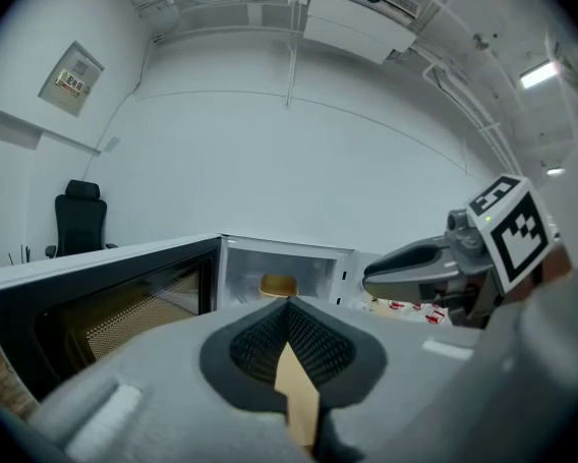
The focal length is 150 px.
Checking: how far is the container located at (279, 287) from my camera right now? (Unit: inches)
Its depth is about 22 inches.

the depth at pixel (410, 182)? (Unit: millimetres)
It's roughly 1286 millimetres from the lens.

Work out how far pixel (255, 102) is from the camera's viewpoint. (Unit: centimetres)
Maybe 104 centimetres.

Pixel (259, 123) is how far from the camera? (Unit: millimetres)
That's 1070 millimetres.

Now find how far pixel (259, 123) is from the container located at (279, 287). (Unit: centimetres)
122 centimetres

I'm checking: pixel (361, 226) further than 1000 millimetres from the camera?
yes

